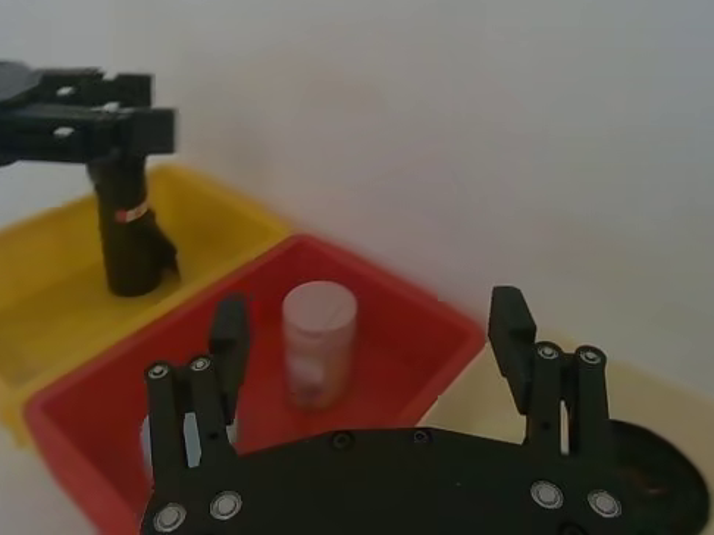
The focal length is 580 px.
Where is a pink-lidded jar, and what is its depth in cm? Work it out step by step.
Location: (319, 309)
Edge pixels: (320, 281), (320, 407)
Size in the image = 407 − 281 = 126 px
Real size ≈ 9.0 cm
Depth = focal length × real size ÷ size in the image = 580 × 9.0 ÷ 126 = 41.4 cm
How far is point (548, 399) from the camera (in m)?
0.14
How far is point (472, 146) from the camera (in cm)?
38.5
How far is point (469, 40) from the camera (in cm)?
35.5
